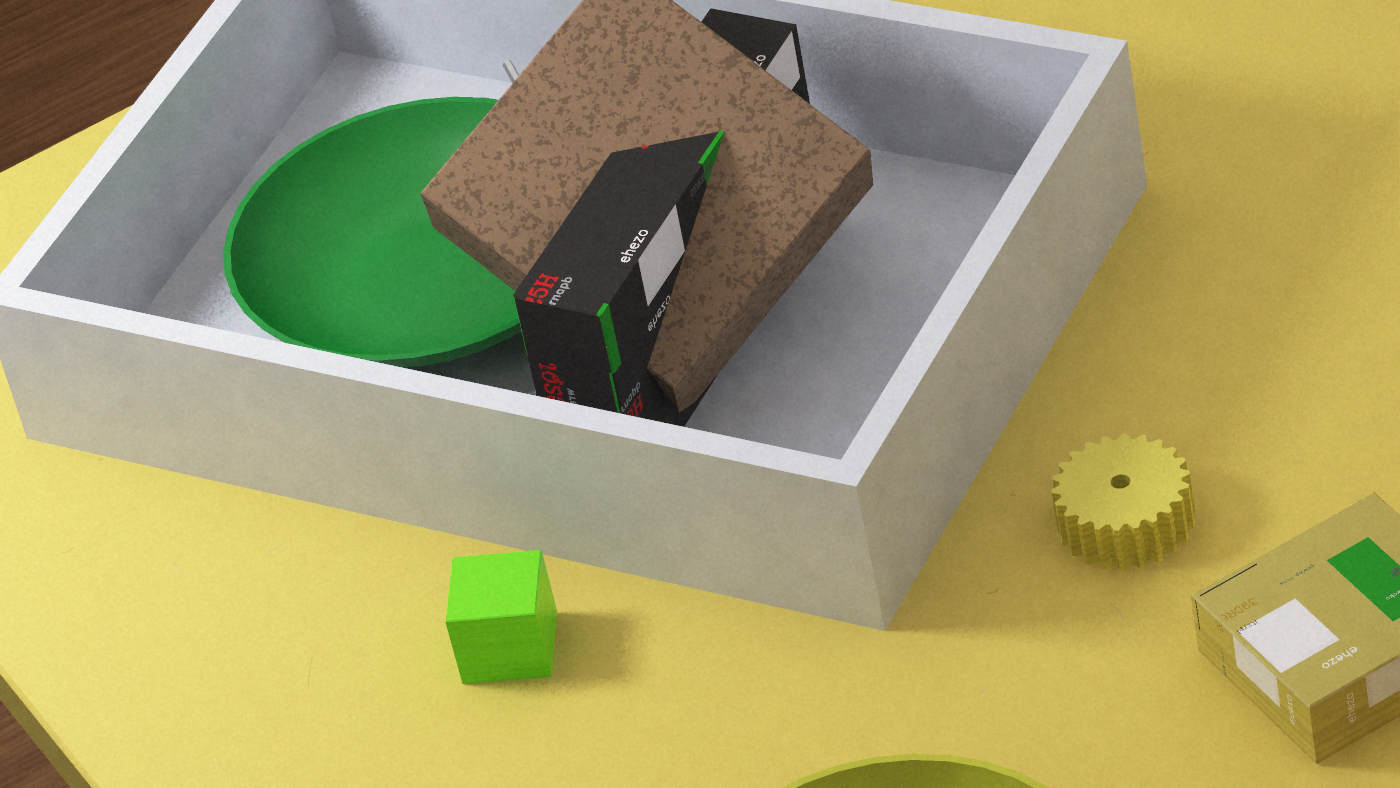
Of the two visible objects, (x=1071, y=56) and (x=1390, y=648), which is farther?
(x=1071, y=56)

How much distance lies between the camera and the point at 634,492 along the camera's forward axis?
6.589 ft

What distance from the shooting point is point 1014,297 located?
205.3 centimetres

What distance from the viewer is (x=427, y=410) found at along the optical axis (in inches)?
79.90

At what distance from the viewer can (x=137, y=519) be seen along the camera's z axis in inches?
83.12

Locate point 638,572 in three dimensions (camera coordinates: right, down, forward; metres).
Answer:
(-0.023, 0.068, 2.041)

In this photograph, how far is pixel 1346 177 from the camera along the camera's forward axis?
2143 millimetres

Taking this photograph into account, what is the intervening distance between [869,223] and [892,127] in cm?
4.5

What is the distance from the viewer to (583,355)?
2023 mm

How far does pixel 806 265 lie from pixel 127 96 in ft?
5.533

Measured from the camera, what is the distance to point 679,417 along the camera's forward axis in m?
2.085

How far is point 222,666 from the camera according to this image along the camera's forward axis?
204.3 centimetres

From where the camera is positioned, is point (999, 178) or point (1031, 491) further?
point (999, 178)

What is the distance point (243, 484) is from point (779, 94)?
262 mm

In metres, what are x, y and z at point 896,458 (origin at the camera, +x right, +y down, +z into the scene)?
(0.072, 0.024, 1.978)

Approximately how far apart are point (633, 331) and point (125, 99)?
1.743 m

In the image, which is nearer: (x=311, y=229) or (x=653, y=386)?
(x=653, y=386)
